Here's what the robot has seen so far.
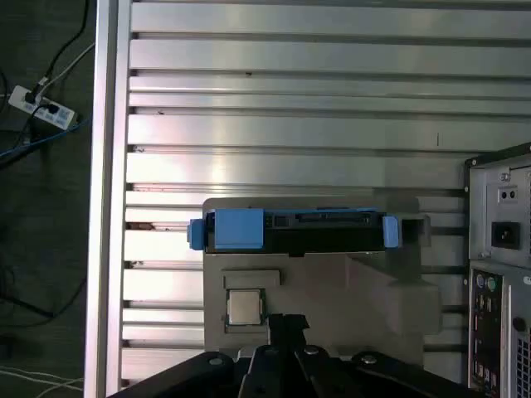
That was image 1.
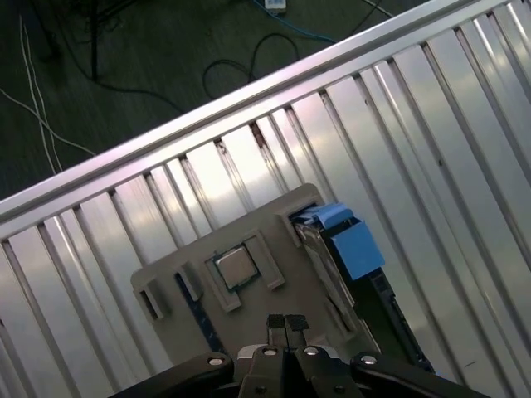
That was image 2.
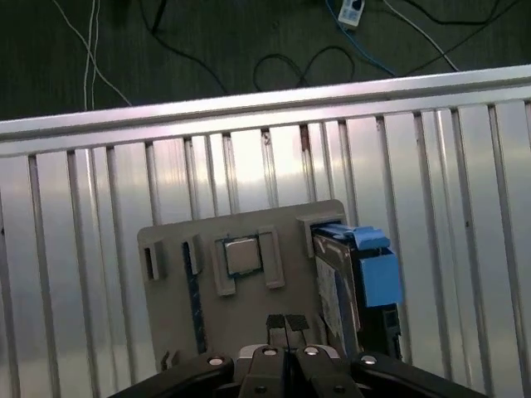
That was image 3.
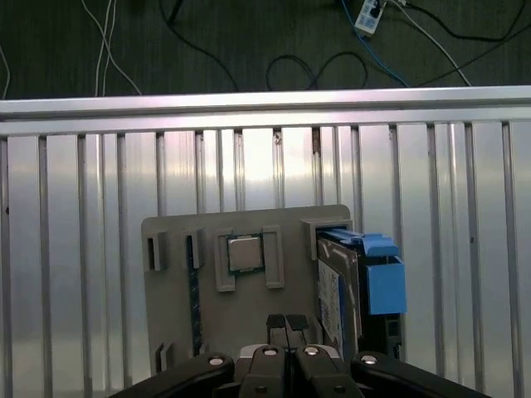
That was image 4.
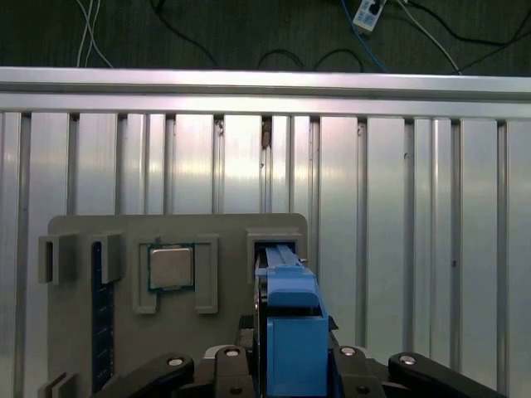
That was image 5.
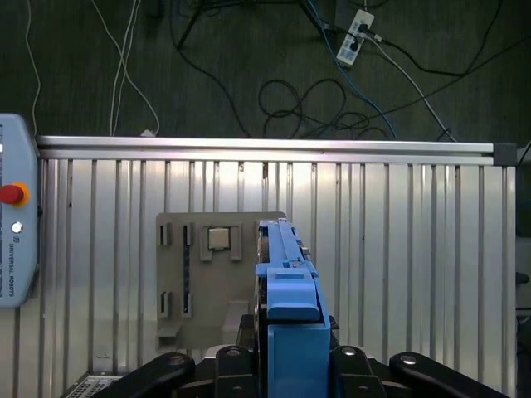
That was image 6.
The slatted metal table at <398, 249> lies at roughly 0.540 m from the camera.
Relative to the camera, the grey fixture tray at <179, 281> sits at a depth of 0.524 m.
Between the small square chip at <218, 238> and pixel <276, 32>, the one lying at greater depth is pixel <276, 32>.
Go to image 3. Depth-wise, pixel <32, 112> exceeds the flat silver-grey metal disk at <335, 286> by 0.963 m.
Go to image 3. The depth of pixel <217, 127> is 0.337 m.
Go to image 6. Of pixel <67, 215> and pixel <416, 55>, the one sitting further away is pixel <416, 55>.
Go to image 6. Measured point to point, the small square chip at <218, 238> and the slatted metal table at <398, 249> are 0.294 m apart.
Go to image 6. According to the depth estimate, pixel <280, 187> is 0.540 m from the camera.
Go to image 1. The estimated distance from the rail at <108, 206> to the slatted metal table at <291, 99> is 0.221 m.
